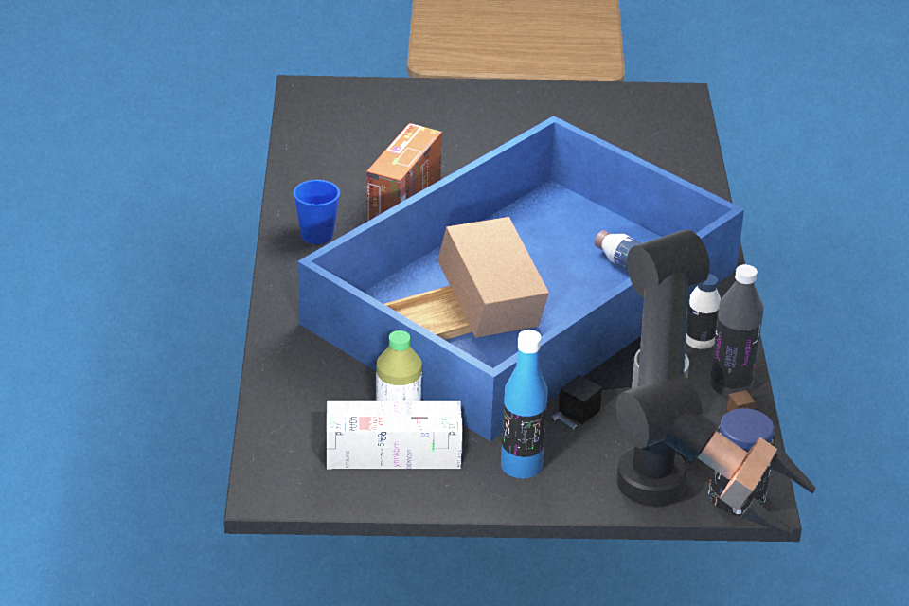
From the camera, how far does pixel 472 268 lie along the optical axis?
311.4 cm

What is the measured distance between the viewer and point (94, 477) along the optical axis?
148.17 inches

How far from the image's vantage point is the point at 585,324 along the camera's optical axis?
301.5 cm

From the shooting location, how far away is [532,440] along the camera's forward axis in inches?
112.26

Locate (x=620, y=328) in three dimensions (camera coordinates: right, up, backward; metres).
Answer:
(0.253, -0.038, -3.102)

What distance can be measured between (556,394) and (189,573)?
88.0 centimetres

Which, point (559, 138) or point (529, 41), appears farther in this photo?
point (529, 41)

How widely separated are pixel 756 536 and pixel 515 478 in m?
0.35

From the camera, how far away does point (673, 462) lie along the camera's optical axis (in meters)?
2.85

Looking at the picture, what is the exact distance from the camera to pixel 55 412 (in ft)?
12.83

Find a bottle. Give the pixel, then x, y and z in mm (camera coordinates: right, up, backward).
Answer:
[703, 314], at (379, -18, -3104)

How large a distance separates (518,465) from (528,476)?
0.03 meters

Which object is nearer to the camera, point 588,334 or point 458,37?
point 588,334

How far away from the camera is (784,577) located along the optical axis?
3.60 m

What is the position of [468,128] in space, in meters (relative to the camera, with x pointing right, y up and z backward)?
(0.025, 0.313, -3.643)

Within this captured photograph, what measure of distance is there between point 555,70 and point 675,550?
3.393 ft

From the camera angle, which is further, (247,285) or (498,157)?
(247,285)

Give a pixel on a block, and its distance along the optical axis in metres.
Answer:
[579, 400], 2.967 metres

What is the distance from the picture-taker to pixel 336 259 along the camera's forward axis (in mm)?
3143
